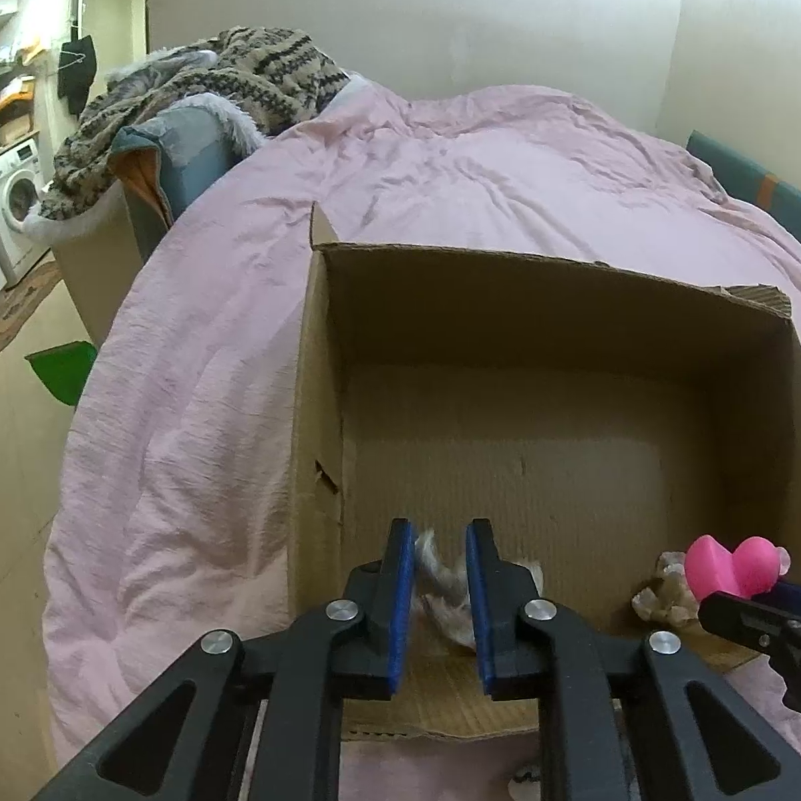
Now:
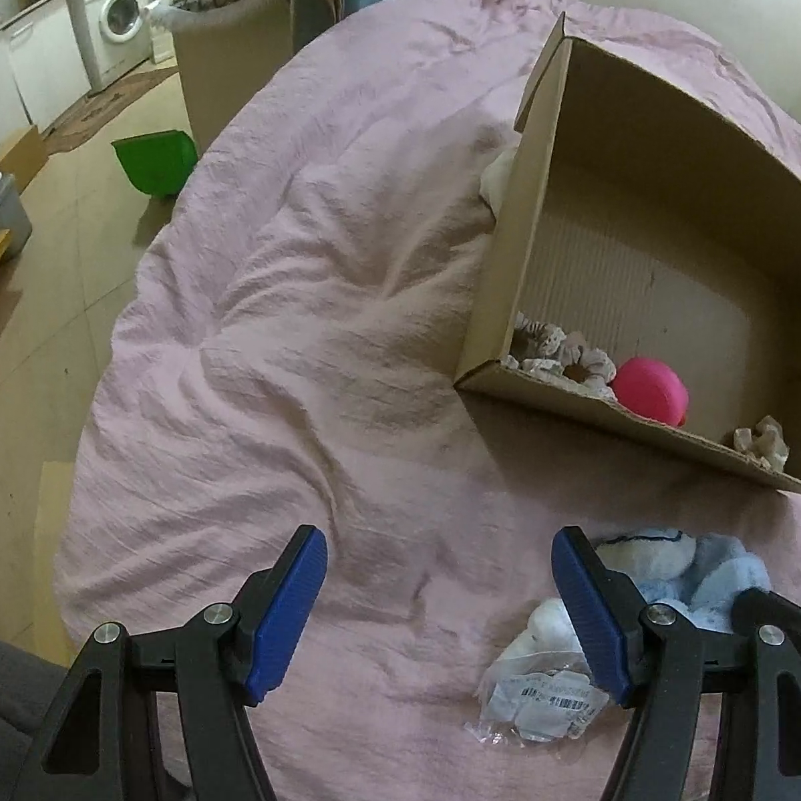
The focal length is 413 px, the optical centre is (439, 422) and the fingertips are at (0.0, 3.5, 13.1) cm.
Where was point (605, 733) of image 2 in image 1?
out of view
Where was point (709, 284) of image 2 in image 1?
[598, 432]
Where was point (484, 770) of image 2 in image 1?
out of view
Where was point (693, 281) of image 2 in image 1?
[576, 441]
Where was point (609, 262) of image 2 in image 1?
[469, 467]
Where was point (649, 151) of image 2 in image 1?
[476, 324]
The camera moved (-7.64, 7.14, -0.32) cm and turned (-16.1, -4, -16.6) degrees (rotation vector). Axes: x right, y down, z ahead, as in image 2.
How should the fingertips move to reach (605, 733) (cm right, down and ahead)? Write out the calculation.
Same point in image 1: out of view, so can't triangulate
Estimated depth ≈ 14.8 cm
Right of the camera ≈ 8.2 cm
Down from the camera ≈ 15.4 cm
From the fingertips = (right, down, depth) − fingertips = (8.2, 15.4, 14.8) − (0.0, 3.5, 13.1) = (8.2, 11.9, 1.7) cm
Between the fingers? no
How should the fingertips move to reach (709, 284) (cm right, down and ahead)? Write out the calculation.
Same point in image 1: (598, 432)
Lens distortion: too large to triangulate
Estimated depth ≈ 24.4 cm
Right of the camera ≈ 19.8 cm
Down from the camera ≈ -10.2 cm
From the fingertips = (right, down, depth) − fingertips = (19.8, -10.2, 24.4) − (0.0, 3.5, 13.1) = (19.8, -13.7, 11.3) cm
Between the fingers? no
